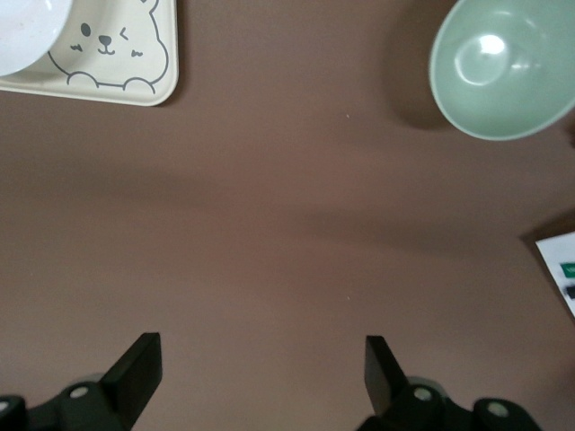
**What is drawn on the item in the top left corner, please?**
A cartoon animal face

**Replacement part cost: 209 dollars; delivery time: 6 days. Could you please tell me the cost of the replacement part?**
The replacement part costs 209 dollars.

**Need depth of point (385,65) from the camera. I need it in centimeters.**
Approximately 31.0 cm.

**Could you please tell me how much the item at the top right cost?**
I can't tell its price from the photo.

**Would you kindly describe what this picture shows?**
A brown surface seen from above, with a light green bowl, a white tray with a cartoon animal and a round white dish on it, part of a white item at the right edge, and two black gripper fingers at the bottom.

